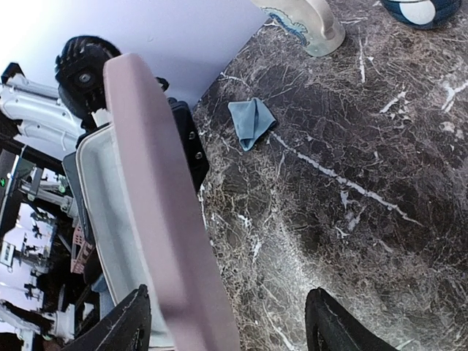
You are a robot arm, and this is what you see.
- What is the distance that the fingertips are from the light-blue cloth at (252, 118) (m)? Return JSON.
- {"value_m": 0.329}
